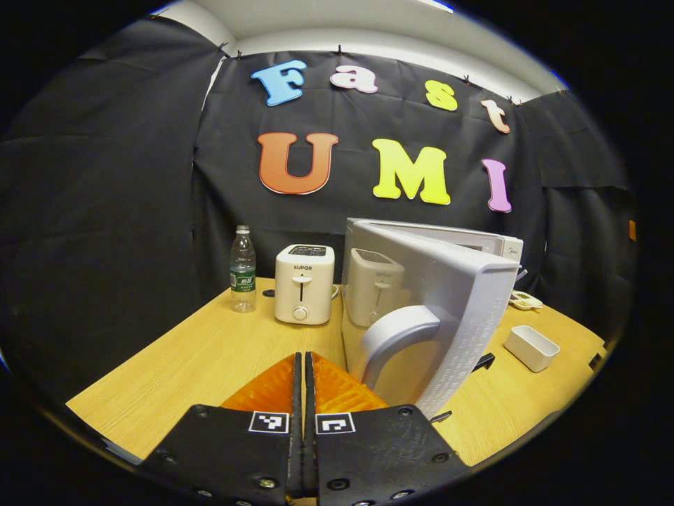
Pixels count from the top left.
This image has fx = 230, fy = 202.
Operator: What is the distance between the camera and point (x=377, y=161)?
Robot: 82.2 centimeters
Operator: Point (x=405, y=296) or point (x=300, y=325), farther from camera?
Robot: point (x=300, y=325)
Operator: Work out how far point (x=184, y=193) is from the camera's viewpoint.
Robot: 65.4 centimeters
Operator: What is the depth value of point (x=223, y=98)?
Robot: 66.2 centimeters
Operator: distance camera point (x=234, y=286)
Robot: 46.2 centimeters
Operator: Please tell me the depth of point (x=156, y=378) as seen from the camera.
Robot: 19.5 centimeters
